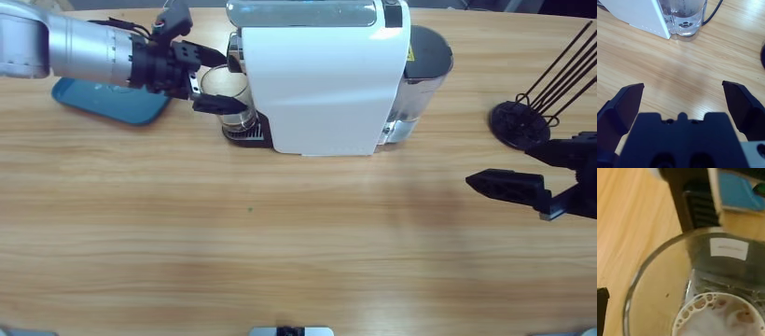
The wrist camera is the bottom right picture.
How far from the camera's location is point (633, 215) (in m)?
0.258

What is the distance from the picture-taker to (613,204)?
0.880ft

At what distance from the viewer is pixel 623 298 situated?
8.51 inches

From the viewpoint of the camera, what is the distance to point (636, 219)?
25.5cm

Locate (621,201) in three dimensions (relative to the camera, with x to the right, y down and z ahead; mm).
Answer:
(-58, -47, 268)

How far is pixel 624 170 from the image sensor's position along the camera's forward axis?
0.288 metres

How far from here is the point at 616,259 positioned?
0.776 feet

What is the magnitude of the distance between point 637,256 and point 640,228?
0.098 ft

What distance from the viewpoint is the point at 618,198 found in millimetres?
271

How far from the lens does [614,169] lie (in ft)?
0.954

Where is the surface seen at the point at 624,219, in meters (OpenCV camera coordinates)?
(-0.054, -0.030, 0.257)

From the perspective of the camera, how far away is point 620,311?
0.211 metres

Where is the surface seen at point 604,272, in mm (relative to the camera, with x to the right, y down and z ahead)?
(-69, 19, 232)
